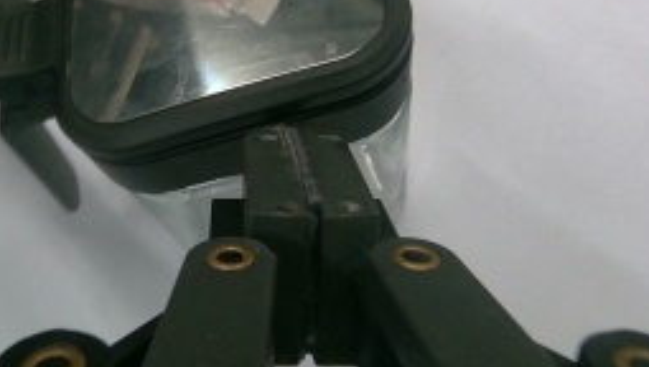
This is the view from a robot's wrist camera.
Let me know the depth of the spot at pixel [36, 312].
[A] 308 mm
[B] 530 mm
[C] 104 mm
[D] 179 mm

[D] 179 mm

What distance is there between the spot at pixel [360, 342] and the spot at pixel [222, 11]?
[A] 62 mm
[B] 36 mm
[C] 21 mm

[A] 62 mm

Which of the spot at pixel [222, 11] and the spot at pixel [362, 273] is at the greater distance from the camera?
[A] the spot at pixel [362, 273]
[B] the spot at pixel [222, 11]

[B] the spot at pixel [222, 11]

